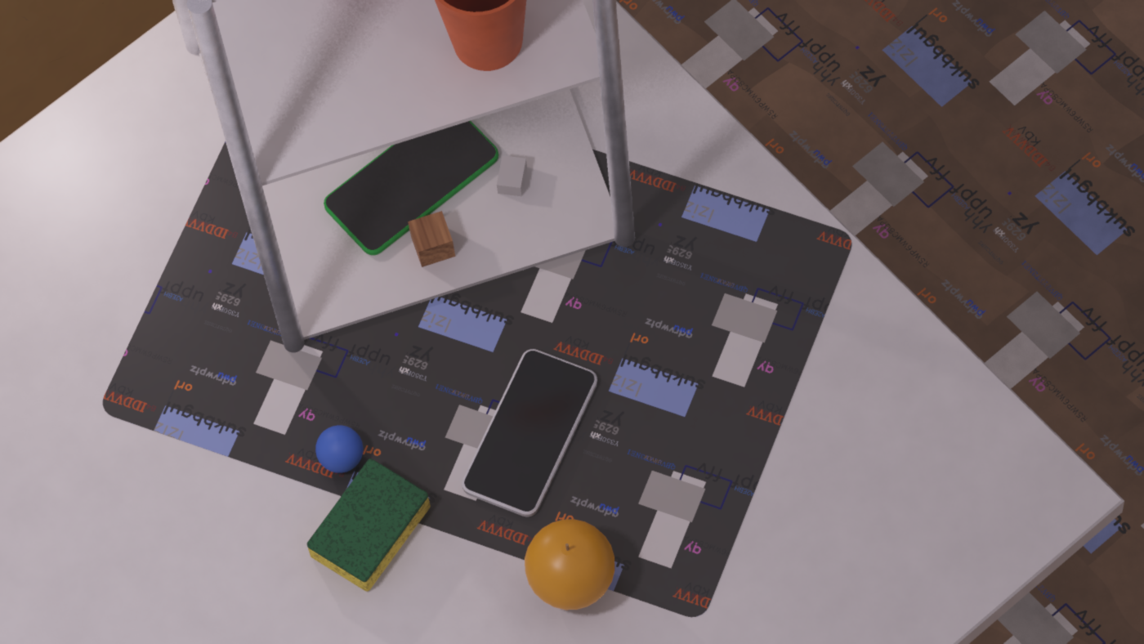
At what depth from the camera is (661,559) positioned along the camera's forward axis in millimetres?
3202

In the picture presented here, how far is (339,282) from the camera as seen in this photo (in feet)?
10.888

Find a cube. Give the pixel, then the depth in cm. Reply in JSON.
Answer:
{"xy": [431, 239], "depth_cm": 329.8}

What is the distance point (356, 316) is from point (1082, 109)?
1.090 meters

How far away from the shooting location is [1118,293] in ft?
13.110

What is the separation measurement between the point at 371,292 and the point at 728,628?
0.432 m

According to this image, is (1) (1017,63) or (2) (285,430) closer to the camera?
(2) (285,430)

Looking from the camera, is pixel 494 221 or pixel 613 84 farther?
pixel 494 221

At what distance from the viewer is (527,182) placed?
3350 mm

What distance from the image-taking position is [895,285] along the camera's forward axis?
129.81 inches

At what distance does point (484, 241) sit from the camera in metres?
3.328

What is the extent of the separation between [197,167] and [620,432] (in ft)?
1.485

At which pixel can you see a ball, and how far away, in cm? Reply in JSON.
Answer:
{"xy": [339, 449], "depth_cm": 321.7}

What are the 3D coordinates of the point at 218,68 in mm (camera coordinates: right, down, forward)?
(-260, -187, 2840)

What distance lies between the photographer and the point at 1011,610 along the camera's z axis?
3.856m

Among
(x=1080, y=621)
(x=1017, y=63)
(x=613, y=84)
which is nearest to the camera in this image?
(x=613, y=84)

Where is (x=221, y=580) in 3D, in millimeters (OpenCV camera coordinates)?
(-293, 216, 3215)

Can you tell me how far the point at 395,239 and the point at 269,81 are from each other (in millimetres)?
297

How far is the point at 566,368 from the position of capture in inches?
128.77
